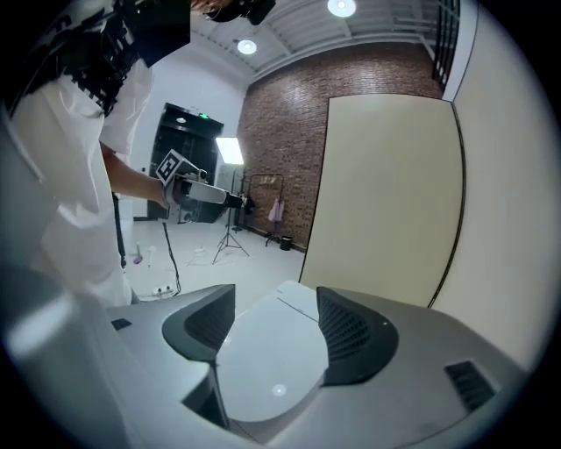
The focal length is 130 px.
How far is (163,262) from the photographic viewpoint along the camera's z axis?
1.311 meters

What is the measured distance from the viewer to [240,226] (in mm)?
3632

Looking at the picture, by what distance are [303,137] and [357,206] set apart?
95.92 inches

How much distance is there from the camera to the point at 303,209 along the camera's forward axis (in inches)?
100.01

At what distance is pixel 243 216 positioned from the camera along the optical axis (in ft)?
11.862

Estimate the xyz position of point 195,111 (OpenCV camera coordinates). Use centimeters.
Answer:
(-233.8, -317.4, 273.4)

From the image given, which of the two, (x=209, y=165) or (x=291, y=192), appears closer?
(x=291, y=192)

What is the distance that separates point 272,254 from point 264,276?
0.723m

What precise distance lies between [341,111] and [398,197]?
0.658 meters

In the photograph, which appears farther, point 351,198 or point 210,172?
point 210,172

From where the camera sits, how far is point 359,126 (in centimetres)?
62.6

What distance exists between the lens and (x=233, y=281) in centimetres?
136.8

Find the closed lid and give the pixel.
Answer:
[273,359]

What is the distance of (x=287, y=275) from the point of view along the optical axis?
5.519 feet

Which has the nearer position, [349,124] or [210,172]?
[349,124]

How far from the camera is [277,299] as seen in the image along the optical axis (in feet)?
1.979

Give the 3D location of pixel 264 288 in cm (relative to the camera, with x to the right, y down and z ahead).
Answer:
(-14.9, 71.6, 136.1)

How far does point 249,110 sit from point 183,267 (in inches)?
186.03
